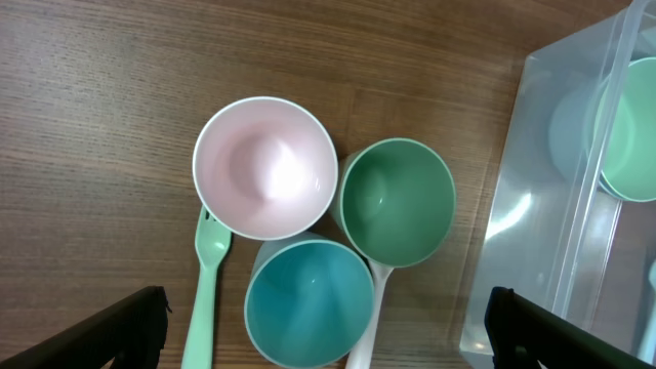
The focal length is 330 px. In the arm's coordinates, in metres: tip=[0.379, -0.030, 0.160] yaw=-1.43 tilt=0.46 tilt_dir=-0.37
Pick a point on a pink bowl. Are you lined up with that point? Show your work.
Pink bowl: at (264, 158)
Where the gripper would land: (288, 237)
Offset right in the image ~ -0.009 m
Offset up in the image ~ 0.044 m
Image right, in the arm's axes = (cos(yaw), sin(yaw)) = (cos(-1.43), sin(-1.43)) = (0.140, -0.990)
Image up, in the arm's axes = (-sin(yaw), cos(yaw)) = (0.990, 0.140)
Move = offset right * image right + offset up * image up = -0.009 * (0.140, -0.990) + 0.044 * (0.990, 0.140) = (0.042, 0.015) m
Goal = tip + move = (0.379, -0.030) + (0.042, 0.015) = (0.421, -0.015) m
Length of the move = sqrt(0.042**2 + 0.015**2) = 0.045 m
Lined up (within 0.02 m)? 0.045 >= 0.02, so no
